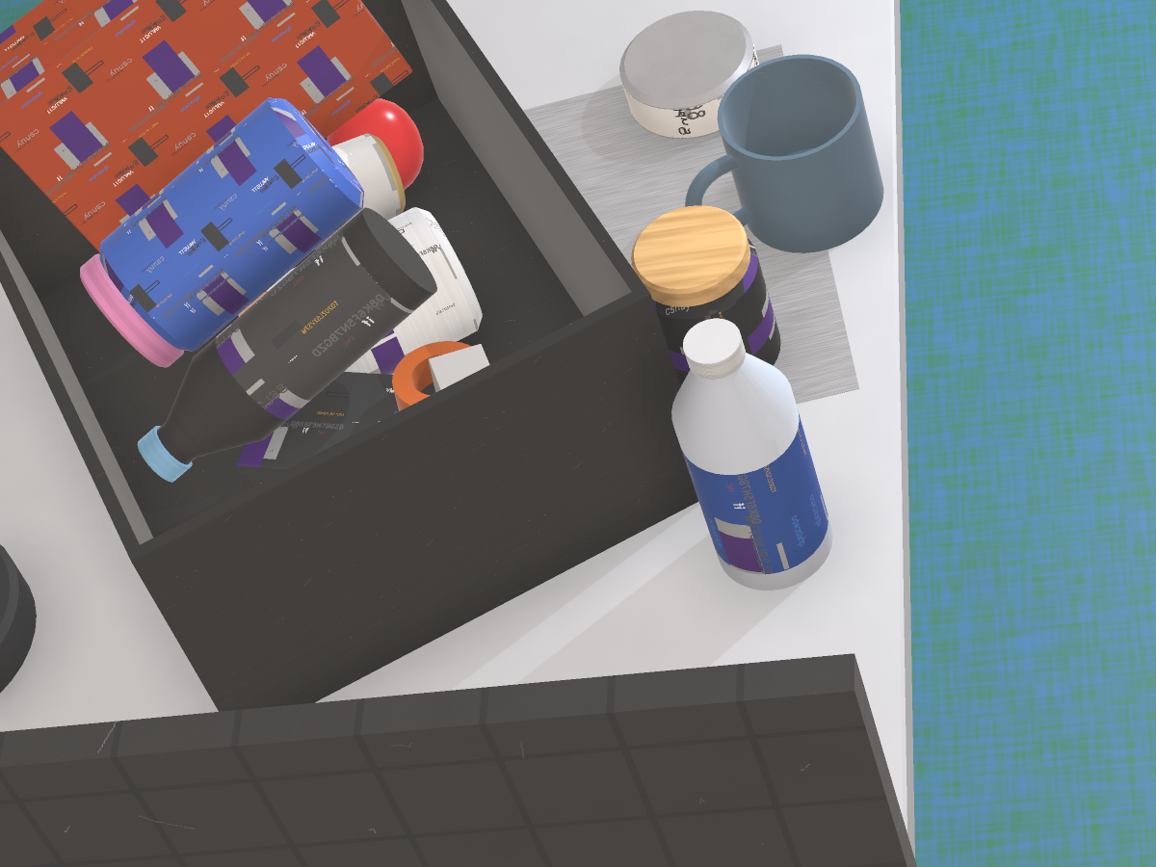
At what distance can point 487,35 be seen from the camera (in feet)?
6.562

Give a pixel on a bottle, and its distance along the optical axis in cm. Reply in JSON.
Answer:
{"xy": [292, 343], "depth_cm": 165.9}

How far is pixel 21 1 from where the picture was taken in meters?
3.321

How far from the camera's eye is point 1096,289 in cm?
270.7

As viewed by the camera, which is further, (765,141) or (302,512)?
(765,141)

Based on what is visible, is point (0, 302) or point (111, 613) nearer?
point (111, 613)

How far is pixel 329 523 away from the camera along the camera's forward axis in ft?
5.249

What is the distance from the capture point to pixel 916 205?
2.821 metres

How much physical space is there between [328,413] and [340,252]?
0.106 meters

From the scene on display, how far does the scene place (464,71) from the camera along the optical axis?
178.6 centimetres

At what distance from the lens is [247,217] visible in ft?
5.512

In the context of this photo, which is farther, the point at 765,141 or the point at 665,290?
the point at 765,141

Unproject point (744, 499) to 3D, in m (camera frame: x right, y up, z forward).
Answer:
(0.087, -0.035, 1.601)

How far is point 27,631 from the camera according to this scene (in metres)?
1.755

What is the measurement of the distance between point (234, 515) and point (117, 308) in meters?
0.184

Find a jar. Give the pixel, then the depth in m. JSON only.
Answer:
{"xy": [705, 279], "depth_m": 1.687}

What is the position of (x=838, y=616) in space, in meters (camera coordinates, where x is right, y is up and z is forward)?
(0.140, -0.098, 1.642)

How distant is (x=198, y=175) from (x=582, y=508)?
11.05 inches

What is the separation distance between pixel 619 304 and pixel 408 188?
369mm
